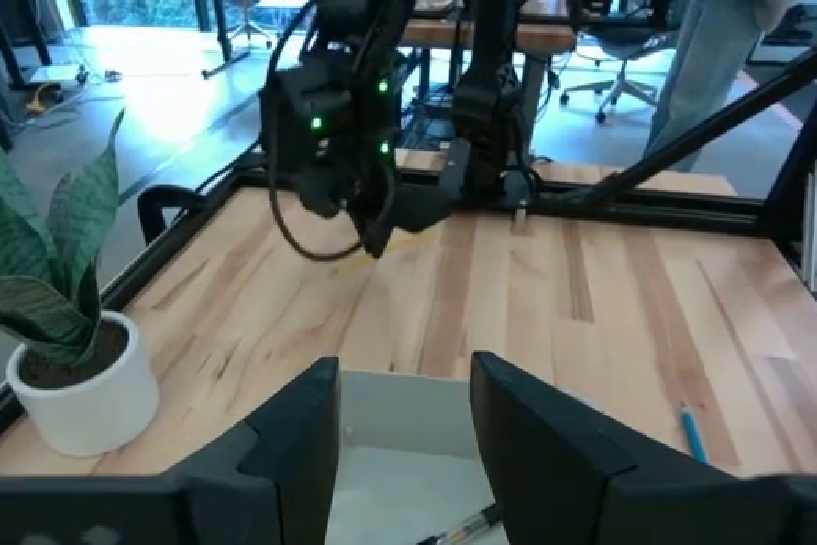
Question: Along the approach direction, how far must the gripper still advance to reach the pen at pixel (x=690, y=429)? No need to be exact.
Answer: Around 25 centimeters.

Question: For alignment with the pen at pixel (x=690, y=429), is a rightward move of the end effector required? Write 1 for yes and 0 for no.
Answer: 1

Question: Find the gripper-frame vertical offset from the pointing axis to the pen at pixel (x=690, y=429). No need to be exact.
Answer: Down: 19 centimeters.

